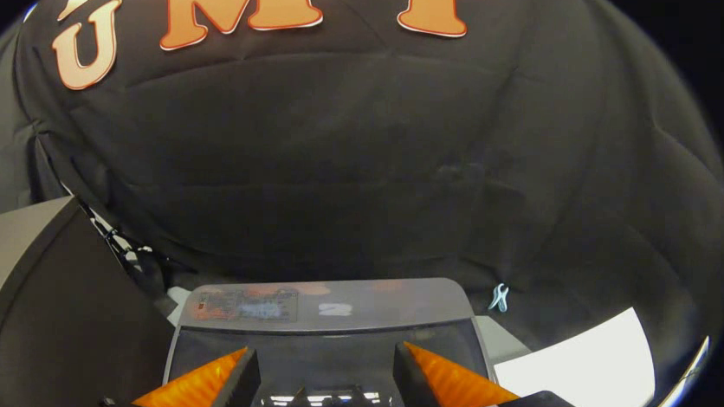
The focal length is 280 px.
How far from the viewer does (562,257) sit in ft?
2.753

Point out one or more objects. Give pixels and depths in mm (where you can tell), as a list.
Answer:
- lid (326, 403)
- big grey box (16, 300)
- pale clip (500, 298): 1114 mm
- wall (370, 153): 726 mm
- sticker (245, 307): 306 mm
- grey back panel (322, 305): 317 mm

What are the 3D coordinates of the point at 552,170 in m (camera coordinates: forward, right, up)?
(0.727, 0.591, 0.142)

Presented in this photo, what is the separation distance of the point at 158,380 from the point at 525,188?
1007 millimetres

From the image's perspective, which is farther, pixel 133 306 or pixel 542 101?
pixel 542 101

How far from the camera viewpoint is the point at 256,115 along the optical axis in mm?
635

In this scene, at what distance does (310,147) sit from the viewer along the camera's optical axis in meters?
0.704

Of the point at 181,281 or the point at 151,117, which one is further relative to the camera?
the point at 181,281

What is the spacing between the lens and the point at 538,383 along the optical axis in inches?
12.02

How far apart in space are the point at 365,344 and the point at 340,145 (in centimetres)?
55.3

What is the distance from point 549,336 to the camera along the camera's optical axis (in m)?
0.955

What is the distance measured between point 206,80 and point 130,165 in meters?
0.456

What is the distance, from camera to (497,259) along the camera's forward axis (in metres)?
0.997

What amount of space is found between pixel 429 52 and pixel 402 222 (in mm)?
574

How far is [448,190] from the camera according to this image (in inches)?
32.17

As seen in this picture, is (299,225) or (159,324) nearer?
(159,324)

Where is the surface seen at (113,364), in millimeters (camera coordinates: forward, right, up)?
(162, -261, -186)

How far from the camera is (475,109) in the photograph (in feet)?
2.165
